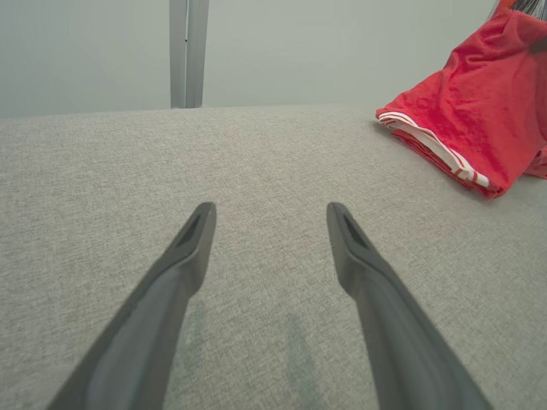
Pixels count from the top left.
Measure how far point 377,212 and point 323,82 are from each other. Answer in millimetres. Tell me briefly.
As the crow flies, point 377,212 to point 323,82 is 664 millimetres.
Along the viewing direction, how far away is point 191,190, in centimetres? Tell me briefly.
Point 191,190 is at a depth of 19.3 centimetres.
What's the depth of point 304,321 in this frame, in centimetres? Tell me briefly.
Relative to the camera, point 304,321 sits at a depth of 14.0 centimetres.
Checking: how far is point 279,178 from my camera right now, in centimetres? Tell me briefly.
From where the picture was taken, point 279,178 is about 22.9 centimetres away.
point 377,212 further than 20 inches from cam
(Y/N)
N
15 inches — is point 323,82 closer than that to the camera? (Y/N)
N
